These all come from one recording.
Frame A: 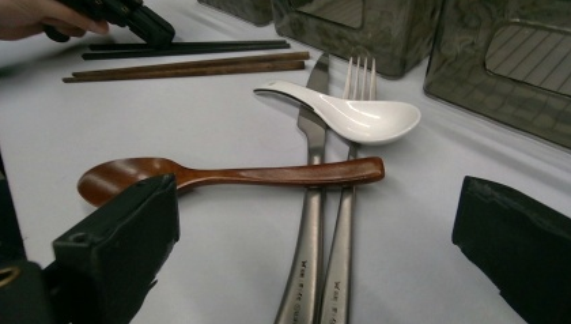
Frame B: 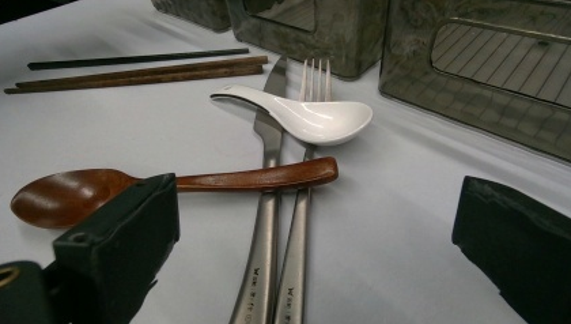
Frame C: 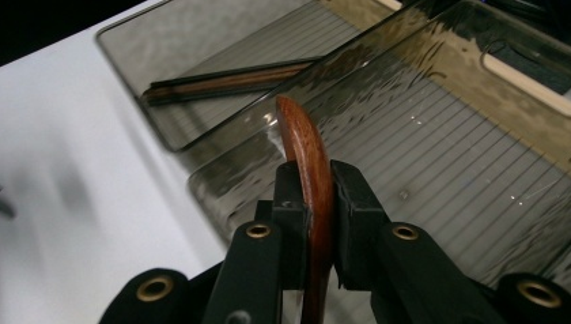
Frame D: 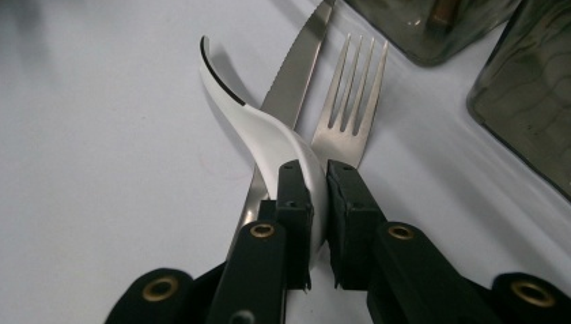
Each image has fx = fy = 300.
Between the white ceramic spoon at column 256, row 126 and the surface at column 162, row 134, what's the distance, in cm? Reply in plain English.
I get 6.5 centimeters.
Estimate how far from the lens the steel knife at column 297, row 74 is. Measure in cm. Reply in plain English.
Maybe 14.4 centimeters.
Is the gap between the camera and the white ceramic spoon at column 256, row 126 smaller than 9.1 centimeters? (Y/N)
N
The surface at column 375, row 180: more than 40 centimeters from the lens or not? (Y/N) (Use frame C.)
N
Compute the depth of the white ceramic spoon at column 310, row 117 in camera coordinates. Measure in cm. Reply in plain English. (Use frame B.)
Its depth is about 18.7 centimeters.
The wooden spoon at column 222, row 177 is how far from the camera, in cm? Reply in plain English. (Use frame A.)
The camera is 16.7 centimeters from the wooden spoon at column 222, row 177.
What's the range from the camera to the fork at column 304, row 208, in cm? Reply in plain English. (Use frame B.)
Around 15.1 centimeters.
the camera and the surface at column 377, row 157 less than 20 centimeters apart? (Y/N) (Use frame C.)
N
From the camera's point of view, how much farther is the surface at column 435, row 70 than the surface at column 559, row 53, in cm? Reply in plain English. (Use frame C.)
Something like 7.9 centimeters.
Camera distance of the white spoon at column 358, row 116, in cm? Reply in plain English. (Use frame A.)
It's 18.9 centimeters away.
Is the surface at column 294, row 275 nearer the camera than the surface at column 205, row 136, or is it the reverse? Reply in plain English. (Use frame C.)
The surface at column 294, row 275 is nearer the lens.
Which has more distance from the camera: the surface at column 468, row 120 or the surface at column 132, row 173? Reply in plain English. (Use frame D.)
It's the surface at column 132, row 173.
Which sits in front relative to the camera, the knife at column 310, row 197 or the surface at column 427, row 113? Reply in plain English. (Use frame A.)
Should be the knife at column 310, row 197.
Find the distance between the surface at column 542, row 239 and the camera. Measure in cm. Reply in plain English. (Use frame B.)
Depth: 6.0 centimeters.
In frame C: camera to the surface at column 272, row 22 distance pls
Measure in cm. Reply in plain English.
The surface at column 272, row 22 sits about 35.7 centimeters away.
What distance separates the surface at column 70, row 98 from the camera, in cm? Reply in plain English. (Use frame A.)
I'd estimate 28.2 centimeters.
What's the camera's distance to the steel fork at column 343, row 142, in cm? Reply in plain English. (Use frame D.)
13.1 centimeters from the camera.
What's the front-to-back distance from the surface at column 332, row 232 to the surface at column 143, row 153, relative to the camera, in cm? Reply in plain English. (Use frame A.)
by 6.2 centimeters
